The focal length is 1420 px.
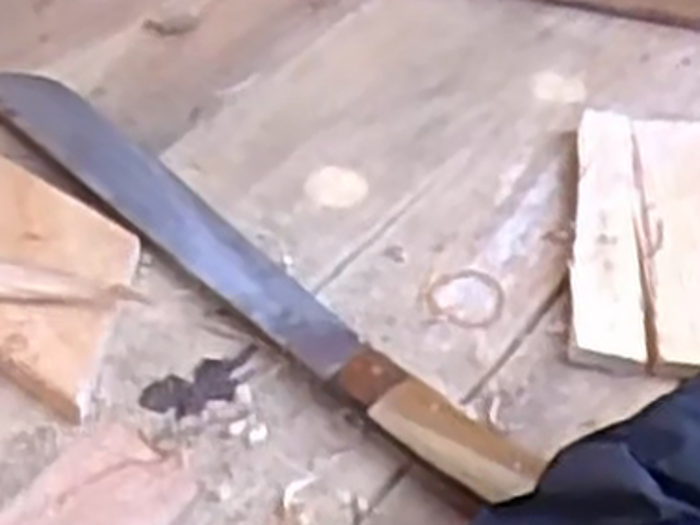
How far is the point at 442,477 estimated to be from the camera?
0.590 m

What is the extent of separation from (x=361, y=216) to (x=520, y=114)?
0.133 m

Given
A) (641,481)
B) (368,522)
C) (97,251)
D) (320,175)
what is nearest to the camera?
(641,481)

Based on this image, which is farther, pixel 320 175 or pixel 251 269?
pixel 320 175

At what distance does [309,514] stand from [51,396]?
0.125 metres

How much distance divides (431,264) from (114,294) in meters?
0.164

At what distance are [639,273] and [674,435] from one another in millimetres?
289

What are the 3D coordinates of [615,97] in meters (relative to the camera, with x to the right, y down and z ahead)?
(0.149, -0.093, 0.813)

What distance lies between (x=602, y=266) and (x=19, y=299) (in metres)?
0.278

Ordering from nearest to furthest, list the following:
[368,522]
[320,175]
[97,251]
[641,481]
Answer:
[641,481] → [368,522] → [97,251] → [320,175]

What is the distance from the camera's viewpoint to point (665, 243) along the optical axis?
709mm

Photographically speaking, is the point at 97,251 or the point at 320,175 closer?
the point at 97,251

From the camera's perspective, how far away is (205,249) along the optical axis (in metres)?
0.684

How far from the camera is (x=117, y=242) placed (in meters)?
0.676

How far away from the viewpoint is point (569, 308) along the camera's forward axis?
687mm

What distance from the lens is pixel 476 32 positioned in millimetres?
862

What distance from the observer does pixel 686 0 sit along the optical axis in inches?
34.09

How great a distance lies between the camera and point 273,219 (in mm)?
716

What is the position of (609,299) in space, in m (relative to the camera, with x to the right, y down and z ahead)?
(0.122, 0.018, 0.680)

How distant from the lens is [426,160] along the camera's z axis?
0.774 meters

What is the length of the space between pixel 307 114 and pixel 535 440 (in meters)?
0.248

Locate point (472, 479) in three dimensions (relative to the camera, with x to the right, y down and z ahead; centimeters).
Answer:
(4.9, 8.8, 57.8)
